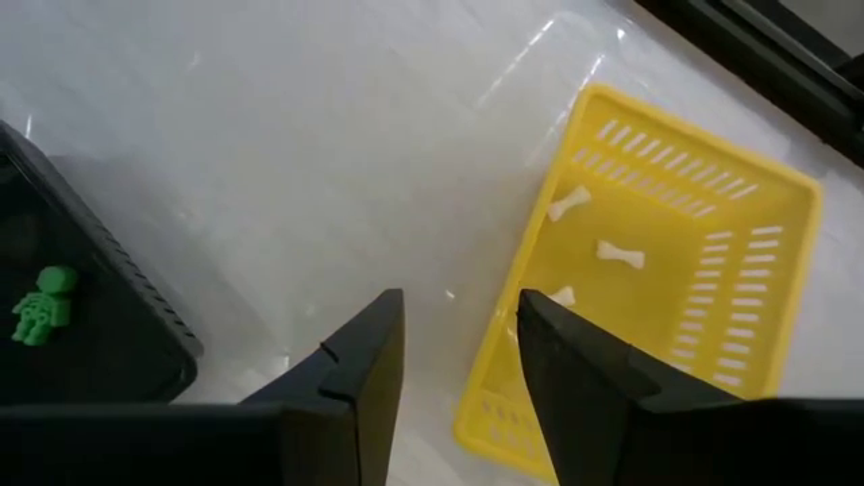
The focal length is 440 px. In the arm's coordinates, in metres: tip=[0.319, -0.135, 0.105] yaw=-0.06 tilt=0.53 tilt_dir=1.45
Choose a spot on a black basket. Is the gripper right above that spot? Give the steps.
Black basket: pixel (81, 324)
Where the gripper would land: (443, 314)
Offset right in the picture ≈ -0.163 m
Offset up in the picture ≈ -0.006 m
Picture right, in the arm's axes = (cos(yaw), sin(yaw)) = (cos(-0.06), sin(-0.06)) = (0.998, -0.060)
Picture up, in the arm's axes = (-sin(yaw), cos(yaw)) = (0.060, 0.998)
Move = offset right × picture right + offset up × picture up = -0.163 × (0.998, -0.060) + (-0.006) × (0.060, 0.998) = (-0.163, 0.004) m
Target = tip + move = (0.319, -0.135) + (-0.163, 0.004) = (0.156, -0.131) m
Distance to move = √((-0.163)² + 0.004²) = 0.163 m
Lined up (within 0.02 m)? 0.163 ≥ 0.02, so no
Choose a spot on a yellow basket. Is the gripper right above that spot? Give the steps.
Yellow basket: pixel (675, 270)
Where the gripper would land: (443, 314)
Offset right in the picture ≈ 0.121 m
Offset up in the picture ≈ 0.022 m
Picture right, in the arm's axes = (cos(yaw), sin(yaw)) = (cos(-0.06), sin(-0.06)) = (0.998, -0.060)
Picture up, in the arm's axes = (-sin(yaw), cos(yaw)) = (0.060, 0.998)
Move = offset right × picture right + offset up × picture up = 0.121 × (0.998, -0.060) + 0.022 × (0.060, 0.998) = (0.122, 0.015) m
Target = tip + move = (0.319, -0.135) + (0.122, 0.015) = (0.441, -0.120) m
Distance to move = √(0.122² + 0.015²) = 0.123 m
Lined up (within 0.02 m)? 0.123 ≥ 0.02, so no
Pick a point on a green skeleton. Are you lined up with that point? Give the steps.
Green skeleton: pixel (39, 309)
Where the gripper would land: (443, 314)
Offset right in the picture ≈ -0.174 m
Offset up in the picture ≈ 0.001 m
Picture right, in the arm's axes = (cos(yaw), sin(yaw)) = (cos(-0.06), sin(-0.06)) = (0.998, -0.060)
Picture up, in the arm's axes = (-sin(yaw), cos(yaw)) = (0.060, 0.998)
Move = offset right × picture right + offset up × picture up = -0.174 × (0.998, -0.060) + 0.001 × (0.060, 0.998) = (-0.174, 0.011) m
Target = tip + move = (0.319, -0.135) + (-0.174, 0.011) = (0.145, -0.124) m
Distance to move = √((-0.174)² + 0.011²) = 0.174 m
Lined up (within 0.02 m)? 0.174 ≥ 0.02, so no
